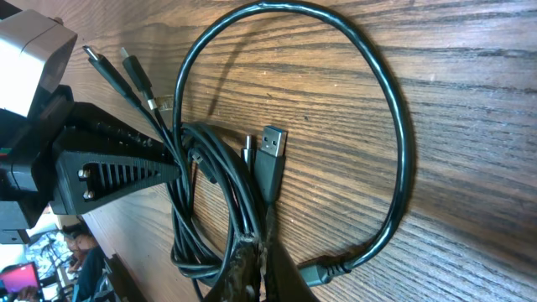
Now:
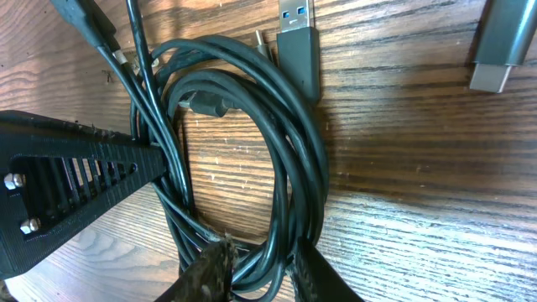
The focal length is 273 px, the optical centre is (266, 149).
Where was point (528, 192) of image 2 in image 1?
[290, 169]
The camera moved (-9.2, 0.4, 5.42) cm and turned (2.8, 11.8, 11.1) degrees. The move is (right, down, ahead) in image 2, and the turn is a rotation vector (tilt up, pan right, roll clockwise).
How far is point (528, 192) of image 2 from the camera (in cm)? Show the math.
Match in image 1: (290, 169)
Lens distortion: small
Without the rotation = (290, 169) rotated by (-2.8, -11.8, -11.1) degrees = (239, 183)
Shift in x = 239 - 528 = -289 px
Pixels from centre = 239 - 266 = -27 px
Depth = (focal length * move right - pixels from centre * move ahead) / shift = (273 * (-9.2) - (-27) * 5.42) / (-289) = (-2511.6 - (-146.34)) / (-289) = -2365.26 / (-289) = 8.2 cm
